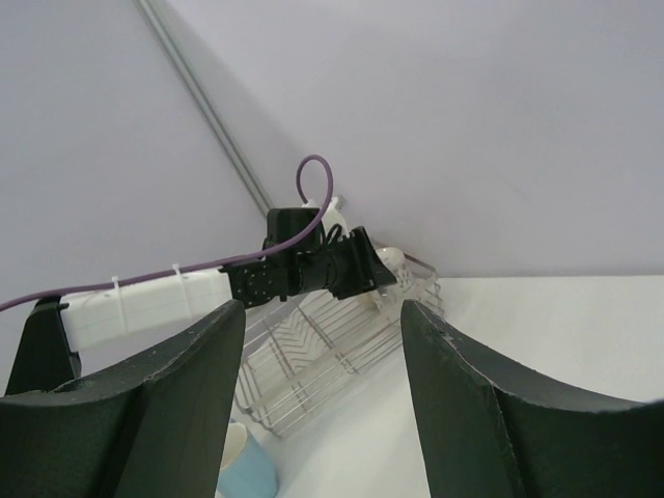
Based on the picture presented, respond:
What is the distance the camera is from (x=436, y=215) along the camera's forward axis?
79.7 centimetres

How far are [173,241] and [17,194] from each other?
29.3cm

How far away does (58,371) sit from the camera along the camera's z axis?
39.4 cm

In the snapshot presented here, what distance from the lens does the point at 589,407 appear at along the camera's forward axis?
0.057 metres

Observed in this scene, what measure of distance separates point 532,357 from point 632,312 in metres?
0.152

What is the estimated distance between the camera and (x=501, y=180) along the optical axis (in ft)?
2.215

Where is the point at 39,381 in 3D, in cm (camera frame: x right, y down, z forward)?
(-28.3, 12.5, 38.9)

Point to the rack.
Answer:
(342, 349)

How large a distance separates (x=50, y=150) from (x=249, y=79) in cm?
41.1

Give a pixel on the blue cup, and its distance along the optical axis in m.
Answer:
(244,467), 0.543 m

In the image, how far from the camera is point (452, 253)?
2.721ft

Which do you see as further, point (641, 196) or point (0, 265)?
point (0, 265)

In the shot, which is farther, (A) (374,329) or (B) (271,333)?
(B) (271,333)

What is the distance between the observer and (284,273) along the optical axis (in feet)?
1.695

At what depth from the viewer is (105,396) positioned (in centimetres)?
6.4

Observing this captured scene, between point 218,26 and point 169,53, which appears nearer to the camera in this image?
point 218,26

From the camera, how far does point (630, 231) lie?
60.5 centimetres

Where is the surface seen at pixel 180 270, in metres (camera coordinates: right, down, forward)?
(-0.179, 0.021, 0.479)

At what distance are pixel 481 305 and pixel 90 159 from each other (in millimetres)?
804
